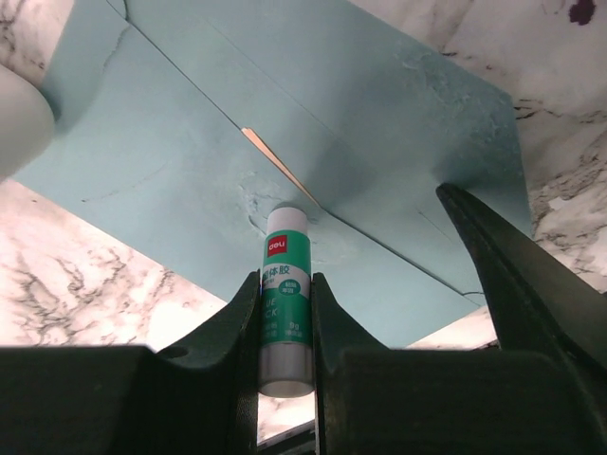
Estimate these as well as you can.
Prompt: Estimate the distance between the camera and the spot at <581, 360>. (Unit: mm)
Response: 74 millimeters

Prompt: Could you estimate how far the spot at <236, 225> is from the camera? (Unit: mm)
Response: 173 millimeters

Prompt: From the camera's point of view, how much farther is the spot at <380, 205> than the spot at <495, 429>? (Unit: mm)
Response: 133 millimeters

Prompt: Which is the more distant of the spot at <71, 318> and the spot at <259, 381>?
Response: the spot at <71, 318>

Prompt: Find the distance between the spot at <308, 311> and the camera. (Unit: mm)
Response: 129 millimeters

Prompt: Give an estimate of the distance between the spot at <495, 429> and the spot at <380, 205>. (Unit: mm)
Response: 137 millimeters

Prompt: For the log: distance between the spot at <259, 381> and the spot at <71, 318>? (Unit: mm)
Response: 187 millimeters

